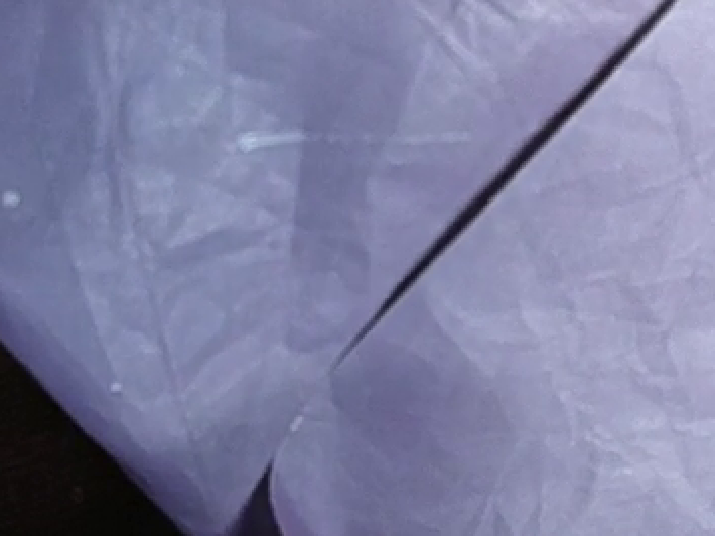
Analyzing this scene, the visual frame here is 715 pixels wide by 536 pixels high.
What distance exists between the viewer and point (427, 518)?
0.098 meters

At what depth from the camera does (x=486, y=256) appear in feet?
0.298

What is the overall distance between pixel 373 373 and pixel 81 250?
4.2 cm

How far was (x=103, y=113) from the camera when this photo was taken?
0.076 metres

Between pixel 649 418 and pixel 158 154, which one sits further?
pixel 649 418

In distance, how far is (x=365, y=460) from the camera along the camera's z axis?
0.095m

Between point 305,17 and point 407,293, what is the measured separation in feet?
0.126

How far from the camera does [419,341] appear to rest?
92 millimetres

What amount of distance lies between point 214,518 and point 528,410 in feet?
0.158

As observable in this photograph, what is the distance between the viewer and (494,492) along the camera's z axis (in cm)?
9.9

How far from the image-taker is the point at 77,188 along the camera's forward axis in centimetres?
7.6

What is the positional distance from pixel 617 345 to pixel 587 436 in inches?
0.59

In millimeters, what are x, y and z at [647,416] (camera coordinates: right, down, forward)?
(48, 24, 102)

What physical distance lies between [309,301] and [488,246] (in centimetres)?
2.5

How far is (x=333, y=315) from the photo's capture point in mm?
89

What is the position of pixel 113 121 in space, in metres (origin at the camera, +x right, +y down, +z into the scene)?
(-0.029, -0.018, 0.077)

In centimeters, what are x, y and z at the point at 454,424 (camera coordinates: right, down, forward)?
(1.4, 2.3, 9.6)

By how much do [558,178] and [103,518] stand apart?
8.0 centimetres

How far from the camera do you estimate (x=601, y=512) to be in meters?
0.104

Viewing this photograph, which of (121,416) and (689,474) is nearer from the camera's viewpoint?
(121,416)
